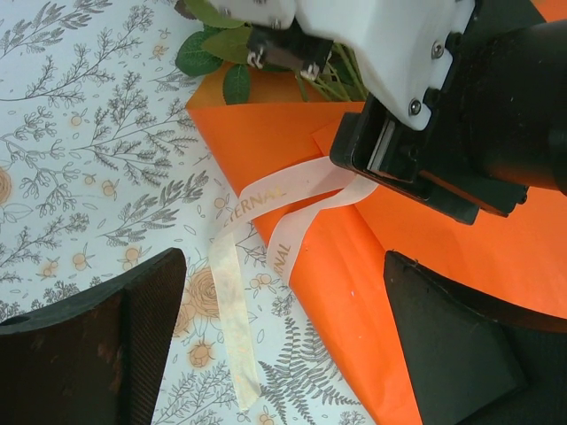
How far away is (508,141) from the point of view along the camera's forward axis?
11.4cm

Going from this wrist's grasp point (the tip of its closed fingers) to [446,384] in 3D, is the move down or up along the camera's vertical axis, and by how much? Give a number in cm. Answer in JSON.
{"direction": "down", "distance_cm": 2.6}

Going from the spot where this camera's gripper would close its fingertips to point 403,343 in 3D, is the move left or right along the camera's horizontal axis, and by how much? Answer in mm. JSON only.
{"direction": "right", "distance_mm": 43}

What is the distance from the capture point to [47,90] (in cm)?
30.9

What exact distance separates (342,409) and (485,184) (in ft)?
0.794

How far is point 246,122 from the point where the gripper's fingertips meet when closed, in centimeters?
12.4

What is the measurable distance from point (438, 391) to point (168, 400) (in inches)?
10.86

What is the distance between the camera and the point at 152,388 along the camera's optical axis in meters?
0.114

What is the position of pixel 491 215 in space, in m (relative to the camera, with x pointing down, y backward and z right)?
(0.002, -0.262, 0.160)

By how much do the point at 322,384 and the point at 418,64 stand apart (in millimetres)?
274

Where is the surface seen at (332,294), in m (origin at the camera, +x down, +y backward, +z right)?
(0.059, -0.254, 0.038)

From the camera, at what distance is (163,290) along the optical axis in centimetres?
12.3

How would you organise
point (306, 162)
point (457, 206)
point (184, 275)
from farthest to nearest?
point (306, 162) > point (457, 206) > point (184, 275)

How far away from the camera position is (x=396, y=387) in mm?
261

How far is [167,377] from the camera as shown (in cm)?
30.2

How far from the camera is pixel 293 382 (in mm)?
301

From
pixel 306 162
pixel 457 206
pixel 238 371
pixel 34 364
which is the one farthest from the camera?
pixel 238 371

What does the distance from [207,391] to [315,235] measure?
17.6cm

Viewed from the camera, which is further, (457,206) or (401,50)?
(457,206)

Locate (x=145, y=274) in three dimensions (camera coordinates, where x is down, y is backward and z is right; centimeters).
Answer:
(2.0, -11.1, -4.3)

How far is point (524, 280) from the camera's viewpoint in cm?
26.0

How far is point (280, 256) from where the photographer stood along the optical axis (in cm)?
25.1

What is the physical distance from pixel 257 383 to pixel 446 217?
210mm

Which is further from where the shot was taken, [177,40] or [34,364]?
[177,40]

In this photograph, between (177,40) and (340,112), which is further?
(177,40)

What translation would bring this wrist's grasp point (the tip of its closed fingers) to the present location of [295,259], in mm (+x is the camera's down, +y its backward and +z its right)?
(14, -94, 9)

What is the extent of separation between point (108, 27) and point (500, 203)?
340 millimetres
